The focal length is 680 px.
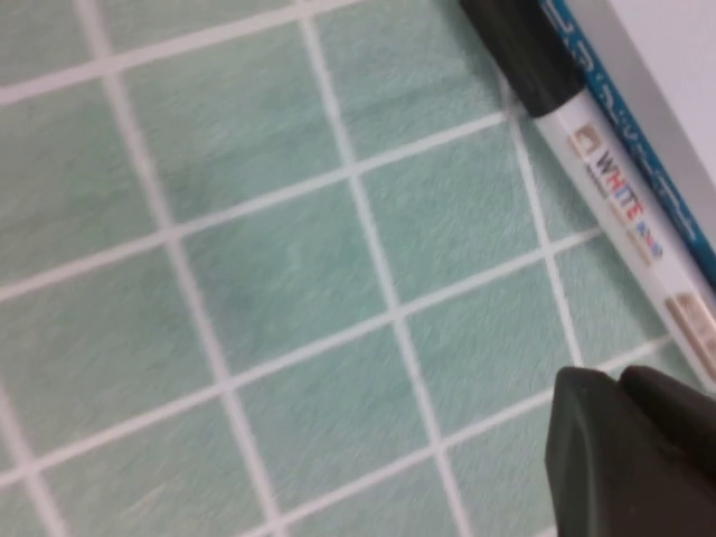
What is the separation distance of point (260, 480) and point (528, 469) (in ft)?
0.251

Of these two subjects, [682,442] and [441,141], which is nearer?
[682,442]

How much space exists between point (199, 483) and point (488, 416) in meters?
0.079

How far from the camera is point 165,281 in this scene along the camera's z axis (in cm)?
16.4

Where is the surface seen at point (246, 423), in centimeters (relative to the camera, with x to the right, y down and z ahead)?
(-2.9, 3.8, 17.2)

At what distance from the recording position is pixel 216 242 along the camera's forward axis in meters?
0.166

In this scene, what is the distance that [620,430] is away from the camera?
89 mm

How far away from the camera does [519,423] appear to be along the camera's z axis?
0.635 feet

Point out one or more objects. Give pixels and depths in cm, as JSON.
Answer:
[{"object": "pen", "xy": [614, 197], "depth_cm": 18.1}]

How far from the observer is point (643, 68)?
172 mm

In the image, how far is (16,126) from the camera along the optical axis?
152 mm

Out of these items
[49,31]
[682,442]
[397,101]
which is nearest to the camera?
[682,442]

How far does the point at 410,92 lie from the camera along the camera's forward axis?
0.580ft

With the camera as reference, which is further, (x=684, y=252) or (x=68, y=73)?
(x=684, y=252)

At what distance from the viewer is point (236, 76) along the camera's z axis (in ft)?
0.538

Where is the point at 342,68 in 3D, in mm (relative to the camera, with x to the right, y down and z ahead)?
(-4, -52, 171)

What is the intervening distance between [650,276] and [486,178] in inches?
2.10
